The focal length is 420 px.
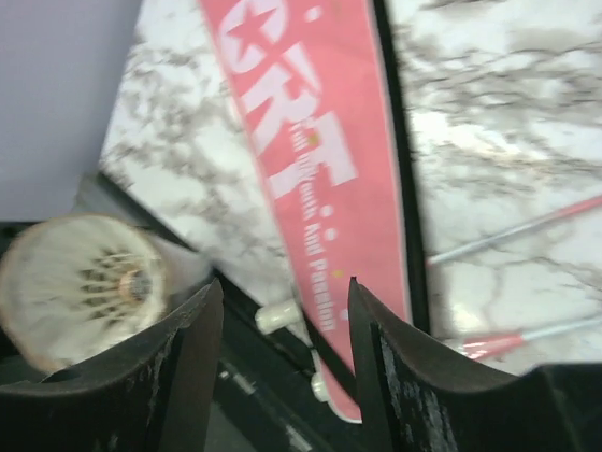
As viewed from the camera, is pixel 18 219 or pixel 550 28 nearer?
pixel 550 28

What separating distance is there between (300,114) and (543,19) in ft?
0.77

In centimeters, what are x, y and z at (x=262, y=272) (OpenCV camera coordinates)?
(-4.6, 5.7, 51.0)

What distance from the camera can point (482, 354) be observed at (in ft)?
1.13

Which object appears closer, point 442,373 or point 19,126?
point 442,373

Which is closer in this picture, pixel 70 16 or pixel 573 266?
pixel 573 266

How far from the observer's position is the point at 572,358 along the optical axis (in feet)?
1.04

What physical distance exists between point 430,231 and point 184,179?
36.5cm

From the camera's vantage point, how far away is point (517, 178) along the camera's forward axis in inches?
13.60

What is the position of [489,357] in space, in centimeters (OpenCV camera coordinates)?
(16.0, 11.2, 35.3)

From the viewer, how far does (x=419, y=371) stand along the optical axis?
0.07 m

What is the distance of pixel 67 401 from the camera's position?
4.9 centimetres

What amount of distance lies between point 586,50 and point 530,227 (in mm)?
140

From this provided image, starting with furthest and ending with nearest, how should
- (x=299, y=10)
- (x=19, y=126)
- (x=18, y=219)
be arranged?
(x=18, y=219) → (x=19, y=126) → (x=299, y=10)

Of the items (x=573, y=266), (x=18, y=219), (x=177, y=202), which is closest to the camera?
(x=573, y=266)

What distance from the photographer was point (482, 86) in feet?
1.20

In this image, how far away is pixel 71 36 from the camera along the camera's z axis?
0.65 m

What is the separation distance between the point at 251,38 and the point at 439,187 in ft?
0.94

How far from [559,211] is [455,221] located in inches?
3.19

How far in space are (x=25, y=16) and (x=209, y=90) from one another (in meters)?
0.29

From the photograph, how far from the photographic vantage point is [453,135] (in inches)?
14.88

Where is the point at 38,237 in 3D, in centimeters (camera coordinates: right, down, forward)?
(-11.0, 0.5, 17.5)

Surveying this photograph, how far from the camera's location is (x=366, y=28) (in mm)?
420
